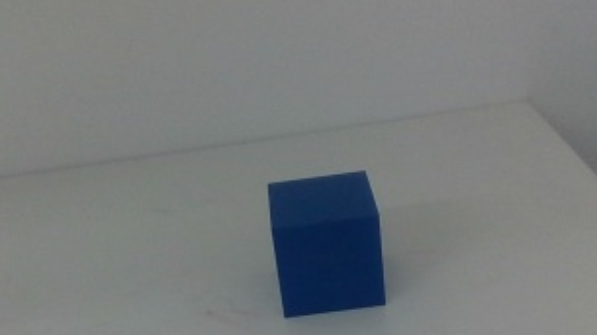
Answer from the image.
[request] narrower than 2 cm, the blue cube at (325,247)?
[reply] no
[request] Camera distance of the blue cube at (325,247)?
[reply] About 16.3 in from the camera.
